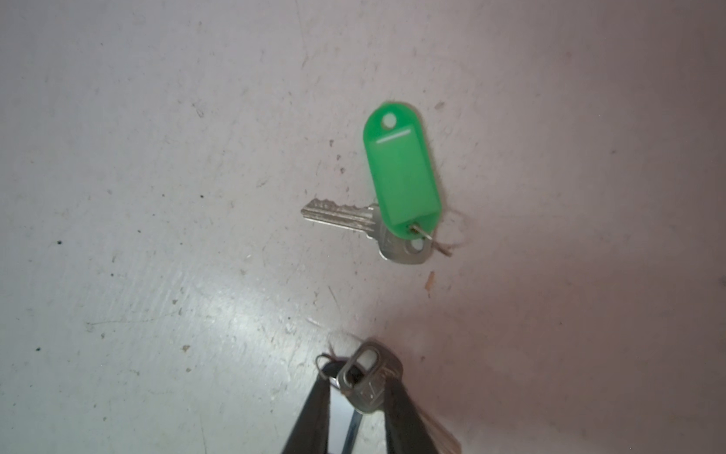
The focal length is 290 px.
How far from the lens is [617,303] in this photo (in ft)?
0.350

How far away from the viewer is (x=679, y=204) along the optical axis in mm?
103

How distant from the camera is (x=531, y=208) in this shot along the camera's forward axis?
11.1 centimetres

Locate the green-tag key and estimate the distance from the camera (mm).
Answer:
[401, 172], 114 mm

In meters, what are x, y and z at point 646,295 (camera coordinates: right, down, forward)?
(0.099, 0.022, 0.105)

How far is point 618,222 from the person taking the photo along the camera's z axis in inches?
4.18

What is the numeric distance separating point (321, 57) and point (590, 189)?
11.4 cm

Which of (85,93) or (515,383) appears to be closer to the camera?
(515,383)

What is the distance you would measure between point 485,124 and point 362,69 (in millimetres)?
53

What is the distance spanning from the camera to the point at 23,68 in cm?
14.8

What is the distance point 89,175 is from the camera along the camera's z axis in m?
0.143

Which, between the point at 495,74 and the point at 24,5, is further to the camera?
the point at 24,5

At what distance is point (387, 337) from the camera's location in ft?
0.393

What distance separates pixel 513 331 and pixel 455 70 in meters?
0.096

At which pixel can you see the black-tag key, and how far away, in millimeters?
(369,378), 115 millimeters

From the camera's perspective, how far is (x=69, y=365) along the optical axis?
147mm

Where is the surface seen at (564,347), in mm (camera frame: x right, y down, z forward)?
(74, 41, 110)

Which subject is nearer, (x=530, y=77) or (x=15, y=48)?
(x=530, y=77)

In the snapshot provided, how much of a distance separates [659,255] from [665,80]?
0.183 feet
